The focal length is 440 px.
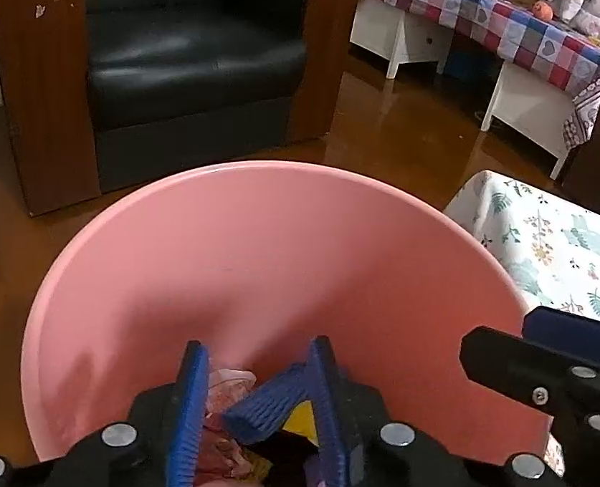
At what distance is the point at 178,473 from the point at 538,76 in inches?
66.71

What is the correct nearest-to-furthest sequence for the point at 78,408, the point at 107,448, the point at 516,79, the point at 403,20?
the point at 107,448, the point at 78,408, the point at 516,79, the point at 403,20

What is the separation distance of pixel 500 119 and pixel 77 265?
1.75m

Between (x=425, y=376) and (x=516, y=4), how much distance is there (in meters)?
1.73

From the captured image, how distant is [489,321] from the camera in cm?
20.7

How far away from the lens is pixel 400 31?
1.76 m

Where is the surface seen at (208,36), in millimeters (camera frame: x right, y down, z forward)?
(-210, -493, 951)

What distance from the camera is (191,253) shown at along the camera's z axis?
0.818ft

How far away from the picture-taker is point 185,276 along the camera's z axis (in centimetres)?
25.4

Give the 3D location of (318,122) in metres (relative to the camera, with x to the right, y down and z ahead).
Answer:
(0.058, -0.355, 1.263)

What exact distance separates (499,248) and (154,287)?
22.9cm

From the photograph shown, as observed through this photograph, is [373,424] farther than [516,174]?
No

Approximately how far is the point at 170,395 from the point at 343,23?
1.15 metres

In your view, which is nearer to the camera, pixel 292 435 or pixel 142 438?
pixel 142 438

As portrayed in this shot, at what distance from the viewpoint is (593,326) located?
0.14 meters

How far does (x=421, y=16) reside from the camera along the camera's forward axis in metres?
1.75

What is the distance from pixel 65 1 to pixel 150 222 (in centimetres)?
67.5

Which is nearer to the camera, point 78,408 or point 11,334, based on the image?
point 78,408

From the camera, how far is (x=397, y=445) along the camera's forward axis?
0.08 m

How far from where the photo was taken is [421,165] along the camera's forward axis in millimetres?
1354

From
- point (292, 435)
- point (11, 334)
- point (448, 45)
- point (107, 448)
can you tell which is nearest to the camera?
point (107, 448)

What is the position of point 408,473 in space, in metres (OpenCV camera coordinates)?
(0.020, 0.042, 0.071)

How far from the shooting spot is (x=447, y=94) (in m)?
1.90
